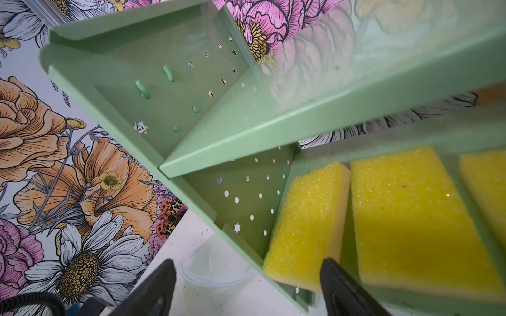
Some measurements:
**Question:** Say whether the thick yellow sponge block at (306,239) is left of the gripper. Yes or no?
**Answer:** no

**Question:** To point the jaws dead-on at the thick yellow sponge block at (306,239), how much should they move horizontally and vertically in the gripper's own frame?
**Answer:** 5.3 cm to the right and 3.6 cm down

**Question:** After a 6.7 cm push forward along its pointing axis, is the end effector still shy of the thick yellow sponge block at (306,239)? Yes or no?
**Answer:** no

